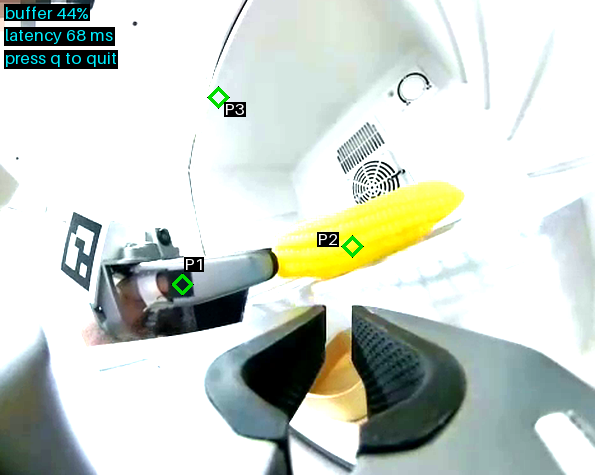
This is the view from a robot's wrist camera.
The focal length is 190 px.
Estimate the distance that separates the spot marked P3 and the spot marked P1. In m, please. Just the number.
0.207
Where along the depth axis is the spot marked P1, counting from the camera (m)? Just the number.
0.122
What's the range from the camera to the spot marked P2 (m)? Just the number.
0.125
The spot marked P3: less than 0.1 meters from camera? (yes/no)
no
